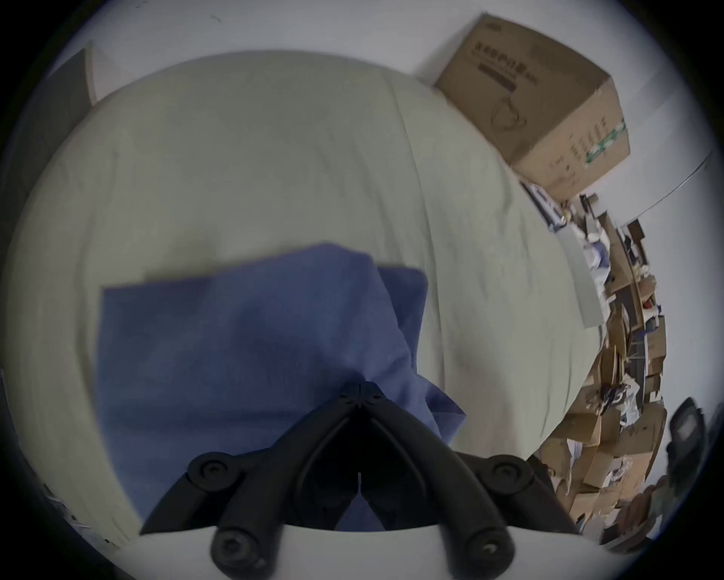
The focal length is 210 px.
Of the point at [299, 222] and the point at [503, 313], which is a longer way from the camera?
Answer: the point at [503, 313]
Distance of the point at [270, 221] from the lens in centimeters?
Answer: approx. 14.1 centimetres
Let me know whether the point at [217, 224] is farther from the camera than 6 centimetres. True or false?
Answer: true
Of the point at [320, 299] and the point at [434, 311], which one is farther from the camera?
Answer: the point at [434, 311]
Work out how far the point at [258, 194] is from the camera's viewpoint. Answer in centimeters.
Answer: approx. 14.4 centimetres
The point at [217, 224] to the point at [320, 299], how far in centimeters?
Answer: approx. 9.4 centimetres
